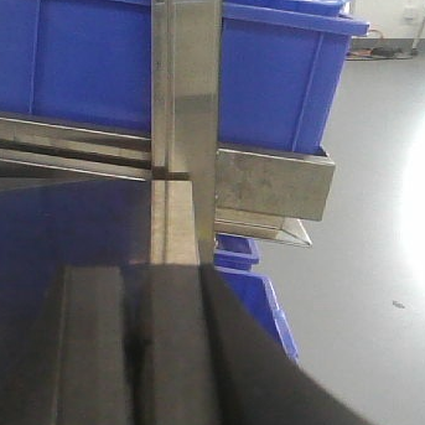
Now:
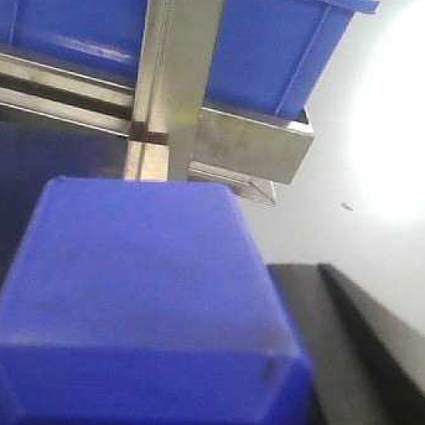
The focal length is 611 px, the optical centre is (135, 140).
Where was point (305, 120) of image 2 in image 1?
[323, 154]
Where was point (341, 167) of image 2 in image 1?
[384, 267]
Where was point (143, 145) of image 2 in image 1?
[165, 182]
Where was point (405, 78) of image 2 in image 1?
out of view
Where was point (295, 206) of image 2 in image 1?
[343, 309]
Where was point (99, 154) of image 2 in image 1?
[125, 193]
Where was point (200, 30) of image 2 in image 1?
[204, 61]
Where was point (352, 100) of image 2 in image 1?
[381, 203]
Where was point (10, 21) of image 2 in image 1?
[28, 93]
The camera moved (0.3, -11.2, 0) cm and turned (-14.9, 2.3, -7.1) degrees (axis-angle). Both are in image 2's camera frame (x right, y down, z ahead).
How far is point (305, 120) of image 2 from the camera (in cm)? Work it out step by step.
In image 1: (323, 154)
Lens distortion: small
With the camera's turn undone = (323, 154) rotated by (14.9, -2.3, 7.1) degrees = (307, 16)
Shift in y = 16 − 120 = -104 px
Pixels from centre = 16 − 140 = -124 px
Depth = (focal length × move down − pixels from centre × move ahead) ÷ shift = (611 × (-11.2) − (-124) × 0) ÷ (-104) = (-6843.2 − 0) ÷ (-104) = -6843.2 ÷ (-104) = 65.8 cm
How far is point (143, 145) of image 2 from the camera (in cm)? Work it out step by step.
In image 1: (165, 182)
Lens distortion: small
With the camera's turn undone = (165, 182) rotated by (14.9, -2.3, 7.1) degrees = (145, 24)
Shift in y = 24 − 145 = -121 px
Pixels from centre = 24 − 140 = -116 px
Depth = (focal length × move down − pixels from centre × move ahead) ÷ shift = (611 × (-11.2) − (-116) × 0) ÷ (-121) = (-6843.2 − 0) ÷ (-121) = -6843.2 ÷ (-121) = 56.6 cm
